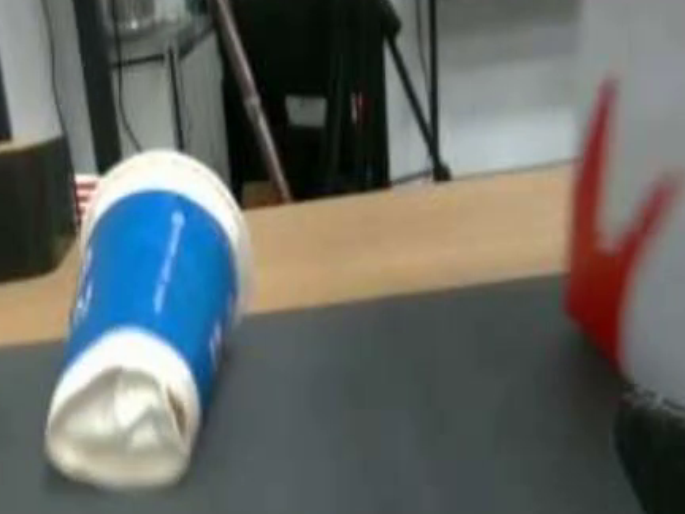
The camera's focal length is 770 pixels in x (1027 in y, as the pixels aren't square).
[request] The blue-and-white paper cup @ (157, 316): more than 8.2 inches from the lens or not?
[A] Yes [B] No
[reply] [A]
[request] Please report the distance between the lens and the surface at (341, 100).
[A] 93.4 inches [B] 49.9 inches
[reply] [A]
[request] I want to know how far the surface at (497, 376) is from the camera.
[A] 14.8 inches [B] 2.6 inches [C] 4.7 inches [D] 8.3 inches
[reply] [A]
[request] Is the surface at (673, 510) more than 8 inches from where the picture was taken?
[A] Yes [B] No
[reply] [B]
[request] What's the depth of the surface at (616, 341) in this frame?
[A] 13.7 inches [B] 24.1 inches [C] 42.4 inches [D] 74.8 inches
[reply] [A]
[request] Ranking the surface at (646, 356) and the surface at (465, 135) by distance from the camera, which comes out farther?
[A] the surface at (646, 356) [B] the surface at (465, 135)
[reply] [B]
